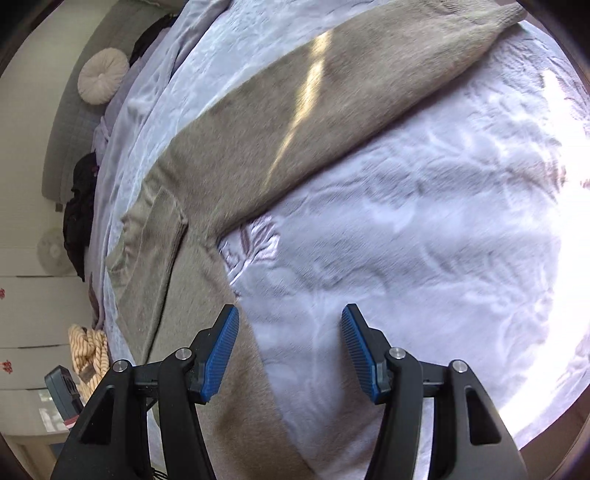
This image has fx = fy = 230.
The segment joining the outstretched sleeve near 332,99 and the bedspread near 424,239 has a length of 10.8 centimetres.
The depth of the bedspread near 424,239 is 10.1 centimetres.
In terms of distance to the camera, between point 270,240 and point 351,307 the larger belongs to point 270,240.
